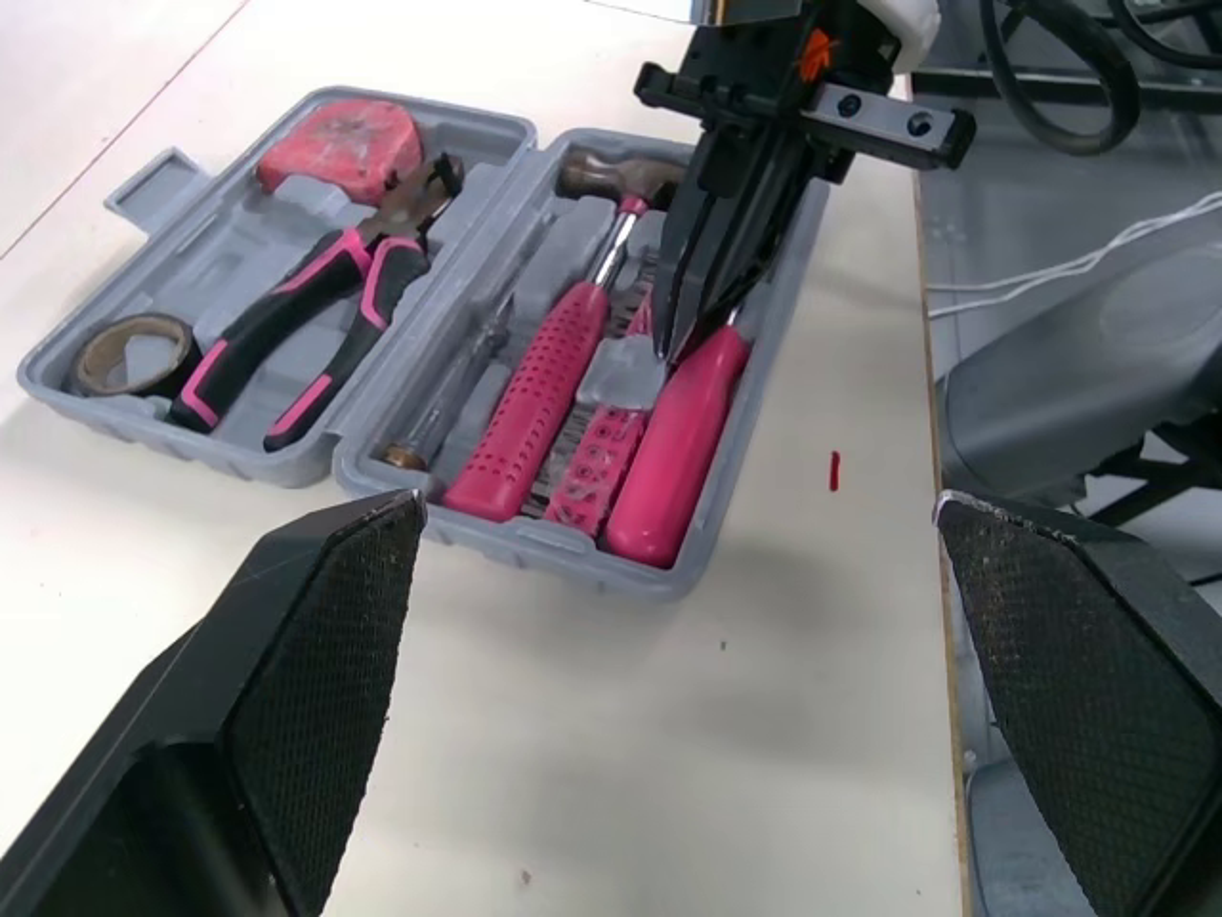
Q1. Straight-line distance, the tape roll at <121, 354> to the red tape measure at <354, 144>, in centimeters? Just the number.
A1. 13.0

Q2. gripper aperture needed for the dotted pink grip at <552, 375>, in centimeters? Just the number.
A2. 2.2

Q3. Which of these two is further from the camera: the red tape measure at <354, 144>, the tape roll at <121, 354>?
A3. red tape measure

